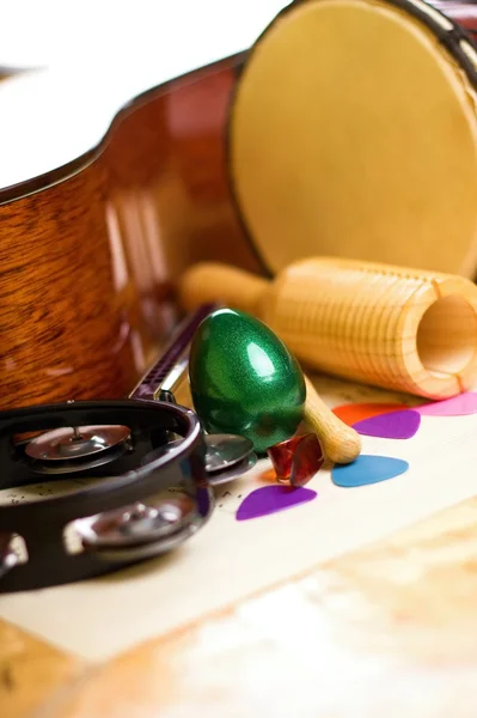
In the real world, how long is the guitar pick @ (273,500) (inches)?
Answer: 1.2 inches.
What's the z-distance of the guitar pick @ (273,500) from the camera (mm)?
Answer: 571 millimeters.
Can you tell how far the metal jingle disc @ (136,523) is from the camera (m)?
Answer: 0.519 meters.
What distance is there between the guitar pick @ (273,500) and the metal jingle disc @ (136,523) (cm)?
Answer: 7.1 centimeters.
